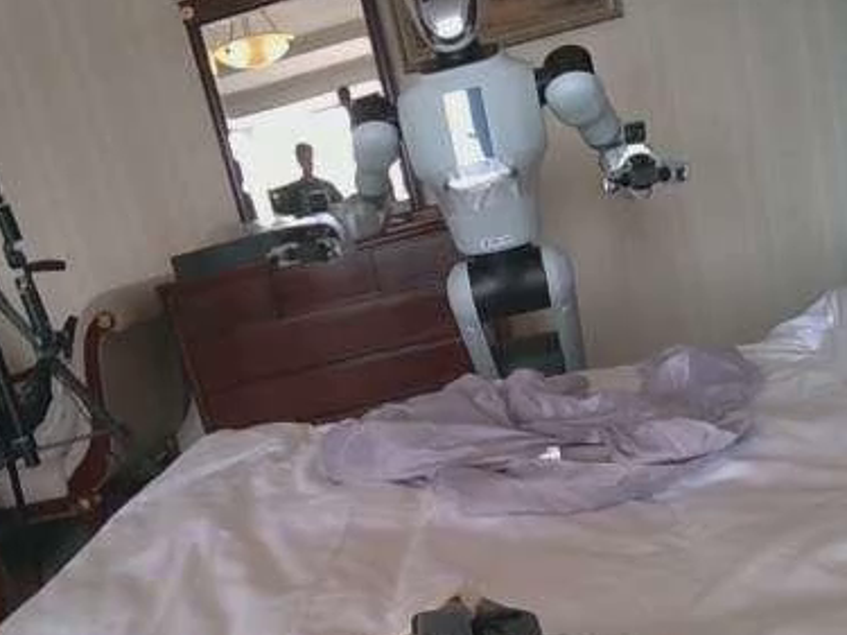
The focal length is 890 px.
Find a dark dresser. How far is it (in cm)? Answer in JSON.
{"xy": [337, 337], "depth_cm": 309.7}
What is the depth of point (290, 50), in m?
3.251
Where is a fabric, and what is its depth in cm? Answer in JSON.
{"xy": [830, 563], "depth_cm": 69.7}
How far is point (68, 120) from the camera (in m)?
3.453
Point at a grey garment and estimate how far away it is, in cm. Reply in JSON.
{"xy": [529, 444], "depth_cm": 110.3}
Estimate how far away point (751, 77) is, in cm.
317.0
